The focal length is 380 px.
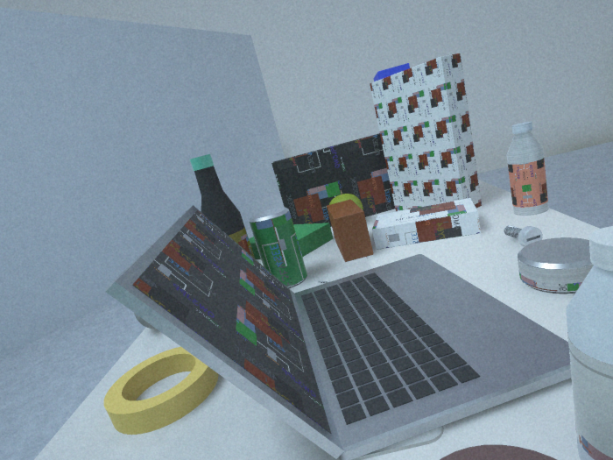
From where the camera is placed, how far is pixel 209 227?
1.575 feet

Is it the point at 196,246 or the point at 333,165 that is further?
the point at 333,165

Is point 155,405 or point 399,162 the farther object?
point 399,162

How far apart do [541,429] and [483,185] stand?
2.558 ft

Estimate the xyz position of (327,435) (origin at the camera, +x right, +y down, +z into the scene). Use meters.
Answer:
(0.015, 0.142, 0.260)

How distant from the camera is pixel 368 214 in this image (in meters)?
0.935

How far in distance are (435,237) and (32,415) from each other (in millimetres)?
2288

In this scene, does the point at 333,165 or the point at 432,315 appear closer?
the point at 432,315

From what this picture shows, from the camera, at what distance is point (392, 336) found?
374mm

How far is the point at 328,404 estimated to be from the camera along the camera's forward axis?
30.8cm

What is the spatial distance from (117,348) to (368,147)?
232.1 centimetres

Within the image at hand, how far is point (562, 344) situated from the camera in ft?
0.979

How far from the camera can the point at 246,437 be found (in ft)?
1.032

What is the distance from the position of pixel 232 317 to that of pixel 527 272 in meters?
0.326

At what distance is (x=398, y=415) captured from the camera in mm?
275

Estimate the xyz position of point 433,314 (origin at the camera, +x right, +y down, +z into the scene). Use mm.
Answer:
(135, 89, 396)

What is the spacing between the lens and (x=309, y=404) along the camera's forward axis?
278 mm
